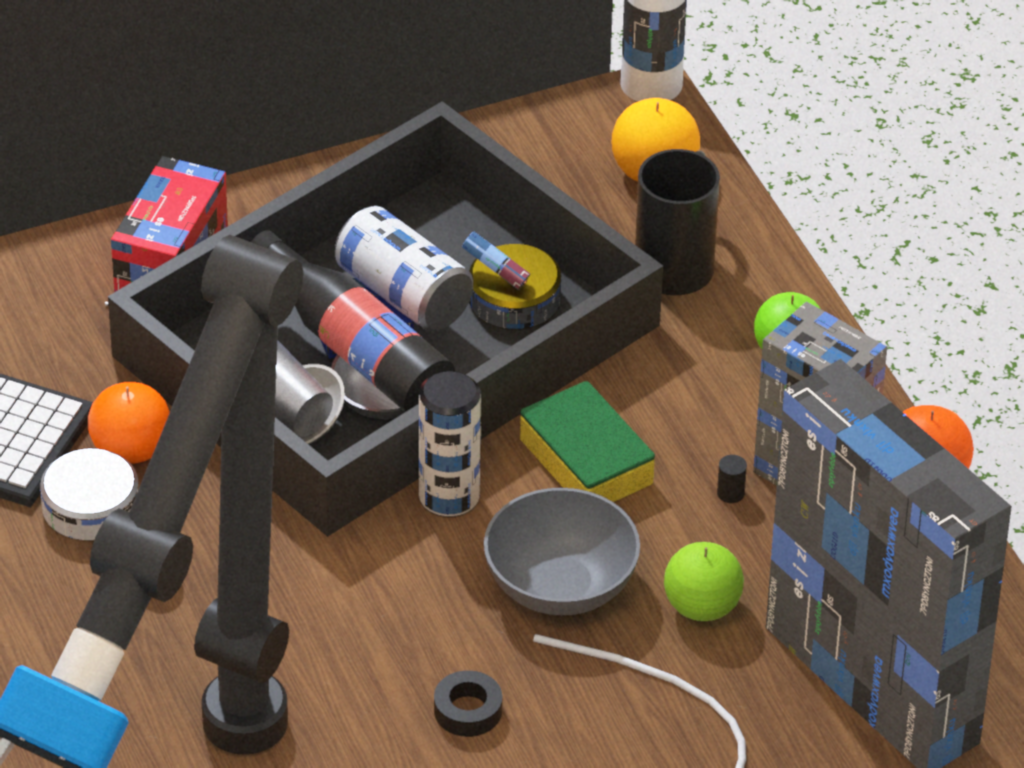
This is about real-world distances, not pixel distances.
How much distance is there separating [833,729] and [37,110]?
42.11 inches

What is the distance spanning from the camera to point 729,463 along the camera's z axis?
154.69 inches

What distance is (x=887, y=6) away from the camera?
18.429 feet

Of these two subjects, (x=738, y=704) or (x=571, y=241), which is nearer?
(x=738, y=704)

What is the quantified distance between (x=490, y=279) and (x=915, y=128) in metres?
1.47

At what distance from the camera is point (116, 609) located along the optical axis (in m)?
3.38

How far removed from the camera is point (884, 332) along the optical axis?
17.062 ft

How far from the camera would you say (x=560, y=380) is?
4036mm

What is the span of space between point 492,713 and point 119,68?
0.90m

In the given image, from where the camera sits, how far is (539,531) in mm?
3896

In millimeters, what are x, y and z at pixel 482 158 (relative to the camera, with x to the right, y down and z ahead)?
(-27, -210, 4173)

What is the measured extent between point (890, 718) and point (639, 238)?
23.42 inches

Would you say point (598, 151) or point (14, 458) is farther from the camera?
point (598, 151)

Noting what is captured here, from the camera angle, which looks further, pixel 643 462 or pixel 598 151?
pixel 598 151

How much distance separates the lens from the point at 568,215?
410.6 centimetres

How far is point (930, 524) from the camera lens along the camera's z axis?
3.54 meters

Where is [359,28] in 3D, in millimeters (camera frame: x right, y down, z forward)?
(-150, -350, 4417)

